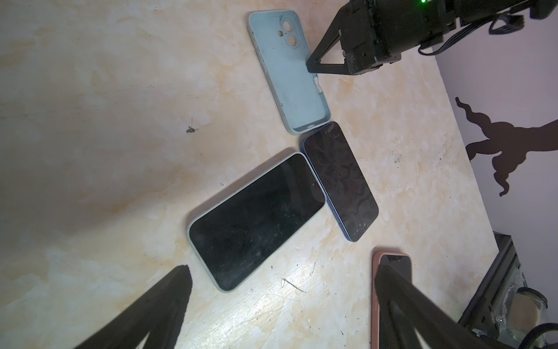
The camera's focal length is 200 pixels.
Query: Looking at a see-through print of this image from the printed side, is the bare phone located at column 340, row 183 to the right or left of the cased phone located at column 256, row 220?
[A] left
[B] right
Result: B
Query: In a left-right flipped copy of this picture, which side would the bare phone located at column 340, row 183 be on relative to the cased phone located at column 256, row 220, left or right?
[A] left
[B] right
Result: A
